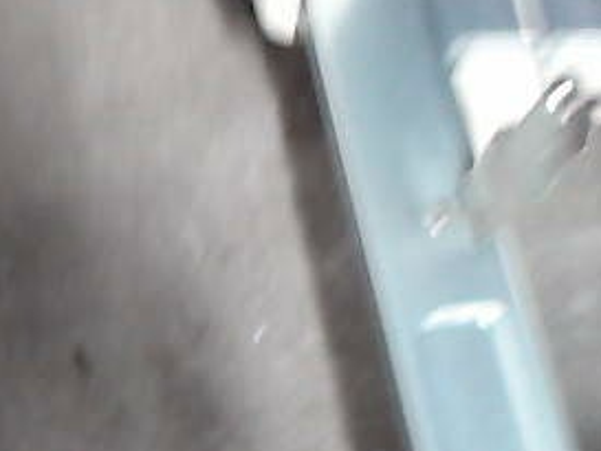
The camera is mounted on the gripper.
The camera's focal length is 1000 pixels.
### Tell me which of the spot at [333, 188] and the spot at [470, 144] is more distant from the lens.
the spot at [333, 188]

### Please report the distance between the lens and the spot at [27, 133]. [centimeters]
23.4 centimeters

### Let me know the depth of the spot at [97, 247]. [centimeters]
22.7 centimeters

### What distance separates the spot at [60, 229] from the camera? [centimeters]
22.6 centimeters

### What distance is there between the spot at [247, 243] and the spot at [166, 410]? [centimeters]
4.6 centimeters

### I want to know how far the spot at [166, 410] is from the camera. [centimeters]
21.6 centimeters

